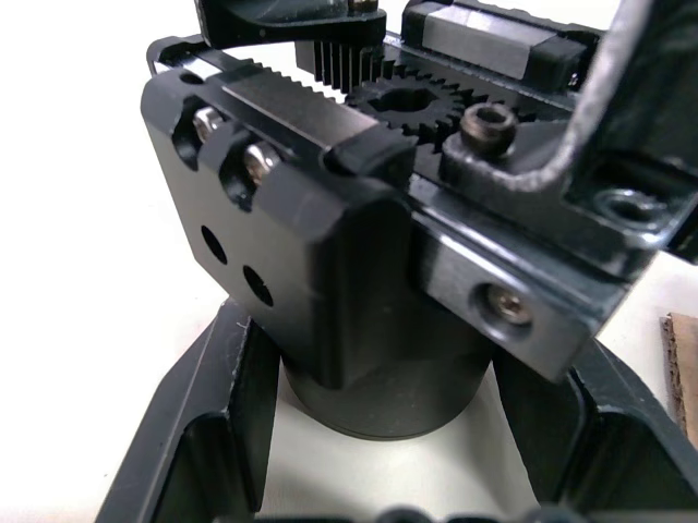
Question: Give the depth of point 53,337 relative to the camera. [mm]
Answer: Its depth is about 101 mm.

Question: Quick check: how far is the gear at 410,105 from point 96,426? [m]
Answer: Around 0.088 m.

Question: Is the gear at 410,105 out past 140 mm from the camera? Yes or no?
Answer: no

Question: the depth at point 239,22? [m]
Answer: I'd say 0.066 m.

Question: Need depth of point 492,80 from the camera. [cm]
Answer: It's roughly 6.3 cm from the lens.

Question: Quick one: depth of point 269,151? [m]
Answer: It's 0.050 m away.

